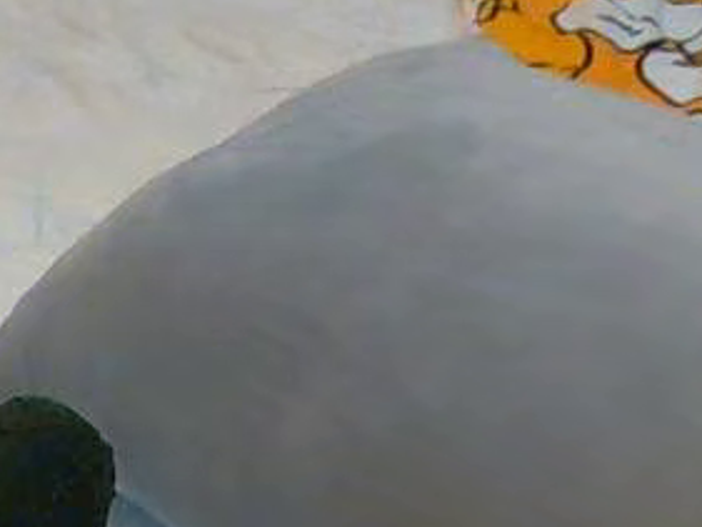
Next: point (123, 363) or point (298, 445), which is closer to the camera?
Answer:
point (298, 445)
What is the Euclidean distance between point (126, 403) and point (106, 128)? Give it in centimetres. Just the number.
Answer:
39.3
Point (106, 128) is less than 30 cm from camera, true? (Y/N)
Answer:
N
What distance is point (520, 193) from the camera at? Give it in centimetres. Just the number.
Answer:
26.4
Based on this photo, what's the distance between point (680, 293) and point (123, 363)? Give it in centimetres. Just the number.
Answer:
15.4
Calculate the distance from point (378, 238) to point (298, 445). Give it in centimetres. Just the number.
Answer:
5.8
